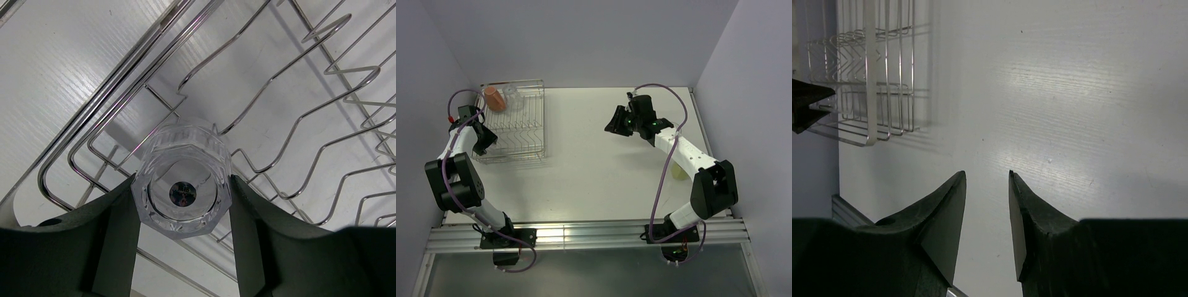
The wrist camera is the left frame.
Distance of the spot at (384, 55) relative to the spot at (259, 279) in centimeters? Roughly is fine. 23cm
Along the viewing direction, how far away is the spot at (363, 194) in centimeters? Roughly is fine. 27cm
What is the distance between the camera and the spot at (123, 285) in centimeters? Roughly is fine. 10cm
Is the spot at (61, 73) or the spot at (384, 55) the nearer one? The spot at (61, 73)
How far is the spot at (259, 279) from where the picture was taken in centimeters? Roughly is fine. 7cm
